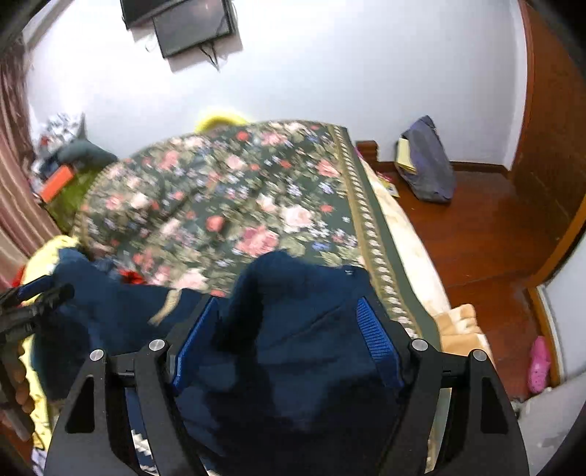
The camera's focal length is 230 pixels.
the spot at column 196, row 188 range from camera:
45.4 cm.
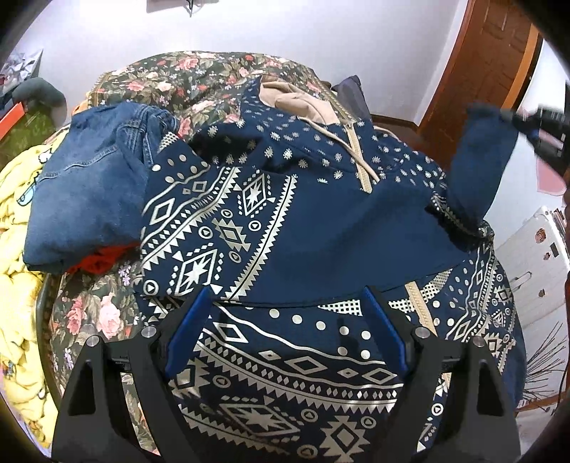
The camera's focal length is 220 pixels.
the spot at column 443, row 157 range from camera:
152.3 cm.
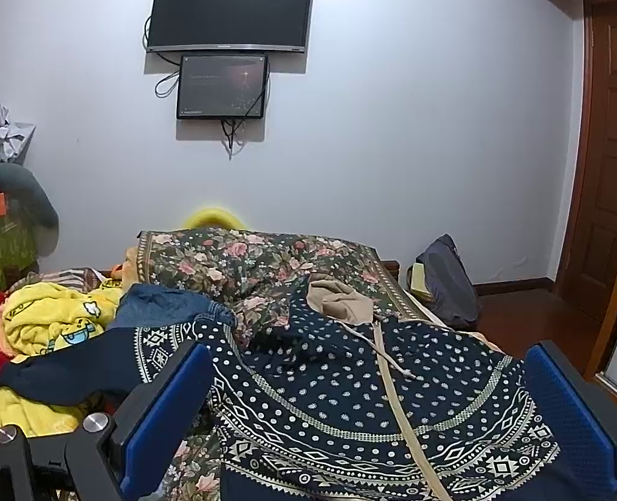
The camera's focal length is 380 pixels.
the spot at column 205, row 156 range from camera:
163.2 cm.
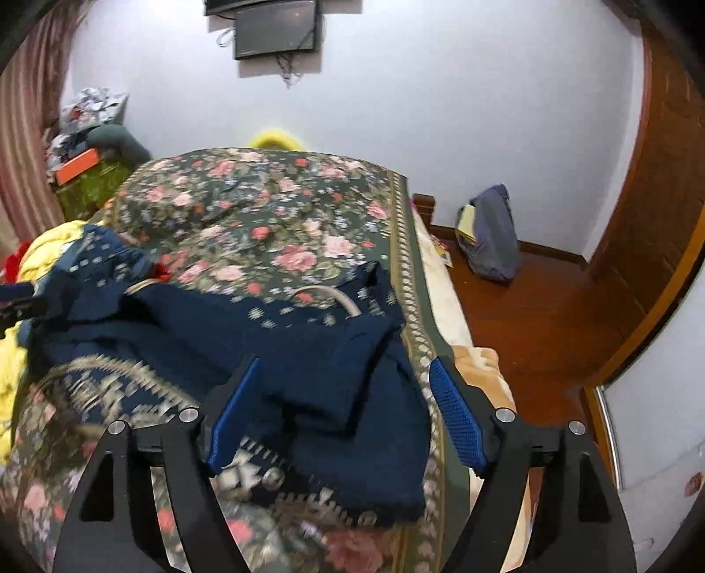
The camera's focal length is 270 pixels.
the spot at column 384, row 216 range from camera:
54.0 cm.
